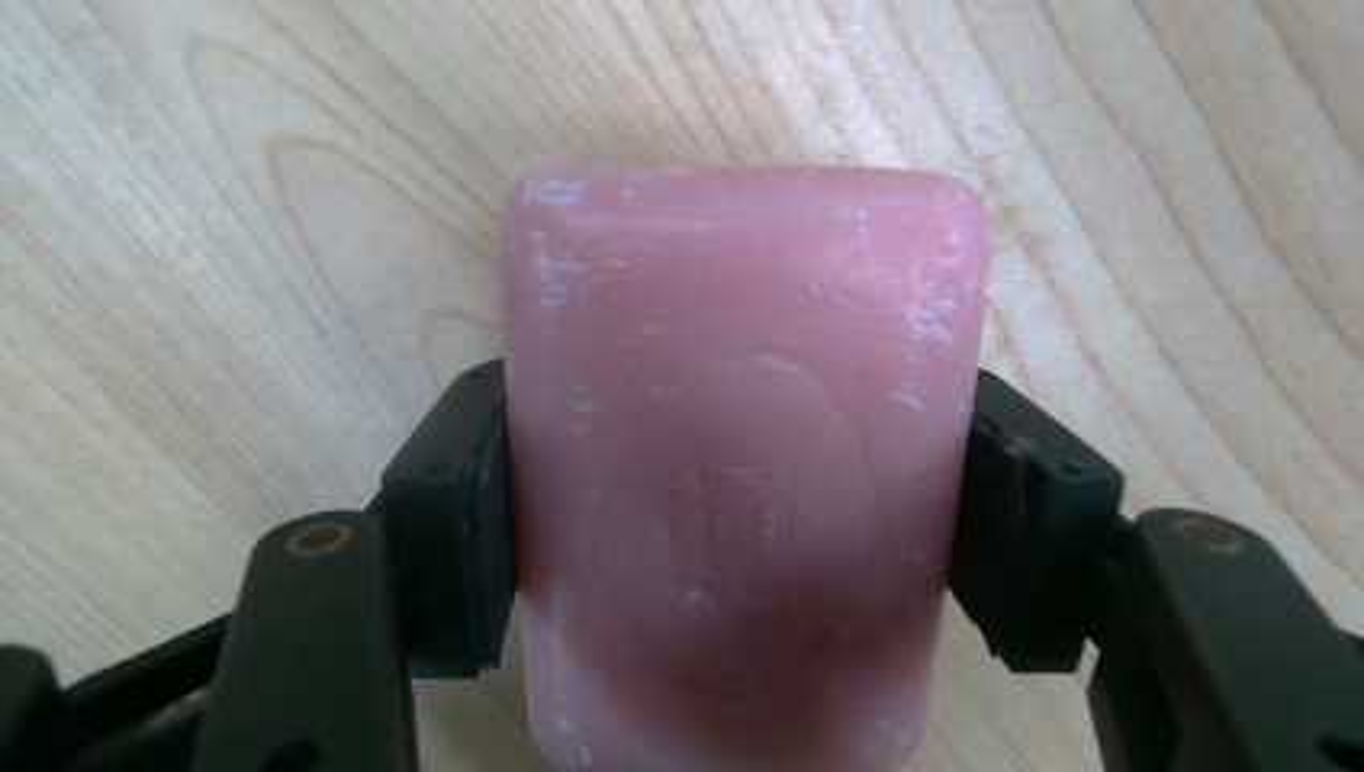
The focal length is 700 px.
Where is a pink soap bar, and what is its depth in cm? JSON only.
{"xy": [744, 303], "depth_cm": 6.9}
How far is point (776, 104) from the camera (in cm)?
9.2
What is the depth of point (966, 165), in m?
0.095
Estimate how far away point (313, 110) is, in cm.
9.3
